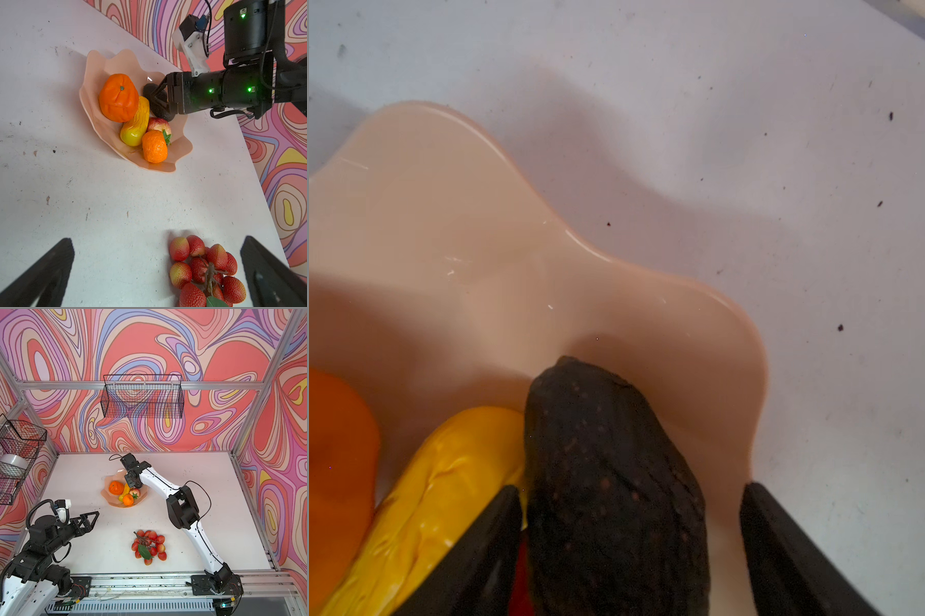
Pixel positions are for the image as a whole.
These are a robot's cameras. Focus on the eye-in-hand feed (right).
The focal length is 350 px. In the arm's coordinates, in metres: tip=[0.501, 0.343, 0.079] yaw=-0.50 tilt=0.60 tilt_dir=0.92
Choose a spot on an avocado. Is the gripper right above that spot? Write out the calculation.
Avocado: pixel (605, 468)
Where the gripper would land: (625, 502)
Gap right in the image ≈ -0.006 m
Gap up in the image ≈ 0.011 m
Image right, in the arm's axes = (cos(yaw), sin(yaw)) = (cos(-0.50), sin(-0.50)) = (0.878, -0.479)
Image up, in the arm's axes = (-sin(yaw), cos(yaw)) = (0.479, 0.878)
Move = gap right * image right + gap up * image up = -0.006 * (0.878, -0.479) + 0.011 * (0.479, 0.878) = (0.000, 0.013) m
Target = tip + move = (0.501, 0.343) + (0.000, 0.013) = (0.501, 0.356) m
Length of the move = sqrt(0.000^2 + 0.013^2) = 0.013 m
Lined up (within 0.02 m)? 0.013 < 0.02, so yes
